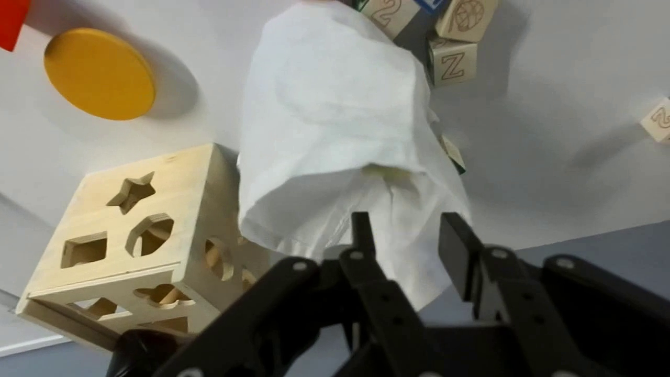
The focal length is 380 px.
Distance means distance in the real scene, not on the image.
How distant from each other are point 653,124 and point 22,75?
530 mm

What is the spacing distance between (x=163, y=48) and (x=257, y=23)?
75 millimetres

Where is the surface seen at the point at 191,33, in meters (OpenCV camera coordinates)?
(-0.106, -0.115, 0.279)

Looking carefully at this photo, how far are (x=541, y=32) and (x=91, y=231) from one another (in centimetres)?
38.9

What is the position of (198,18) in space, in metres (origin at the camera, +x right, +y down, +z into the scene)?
(-0.098, -0.122, 0.270)

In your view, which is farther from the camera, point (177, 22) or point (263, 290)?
point (177, 22)

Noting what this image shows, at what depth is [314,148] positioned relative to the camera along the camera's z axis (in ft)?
0.571

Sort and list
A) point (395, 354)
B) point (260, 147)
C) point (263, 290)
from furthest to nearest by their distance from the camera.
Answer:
1. point (260, 147)
2. point (263, 290)
3. point (395, 354)

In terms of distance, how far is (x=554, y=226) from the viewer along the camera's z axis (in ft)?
1.552

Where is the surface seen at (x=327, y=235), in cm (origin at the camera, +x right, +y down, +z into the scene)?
(-0.6, 2.9, 25.3)

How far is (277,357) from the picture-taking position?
10.1cm

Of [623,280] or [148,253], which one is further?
[148,253]

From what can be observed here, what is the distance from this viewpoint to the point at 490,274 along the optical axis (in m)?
0.112

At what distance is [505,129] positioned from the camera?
358 mm

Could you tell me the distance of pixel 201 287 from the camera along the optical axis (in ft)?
0.935

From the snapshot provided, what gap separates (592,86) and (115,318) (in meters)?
0.450

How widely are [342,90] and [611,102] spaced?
28.7cm

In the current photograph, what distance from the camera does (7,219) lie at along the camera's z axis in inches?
16.71

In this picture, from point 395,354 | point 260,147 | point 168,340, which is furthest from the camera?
point 168,340

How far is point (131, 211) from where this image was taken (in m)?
0.320

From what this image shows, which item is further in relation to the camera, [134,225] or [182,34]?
[134,225]

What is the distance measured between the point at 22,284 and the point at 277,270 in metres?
0.590

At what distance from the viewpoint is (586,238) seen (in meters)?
0.490
